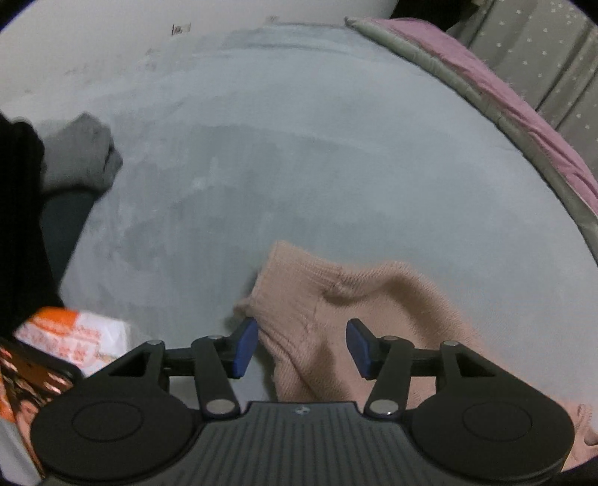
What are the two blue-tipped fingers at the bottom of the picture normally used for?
Gripping and picking up objects
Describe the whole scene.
A black gripper with blue-tipped fingers reaches in from the bottom of the view, over a pinkish-beige knitted item on a pale grey surface. Dark and grey fabric, an orange and white packet and what looks like a phone are at the left. Pink and grey fabric runs along the upper right edge, with spotted grey cloth beyond it.
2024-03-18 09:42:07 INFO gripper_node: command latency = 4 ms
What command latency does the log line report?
4 ms
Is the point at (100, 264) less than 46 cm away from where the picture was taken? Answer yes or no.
Yes.
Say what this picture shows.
A black two-fingered gripper is held over a piece of soft knitted fabric lying on a pale grey surface.
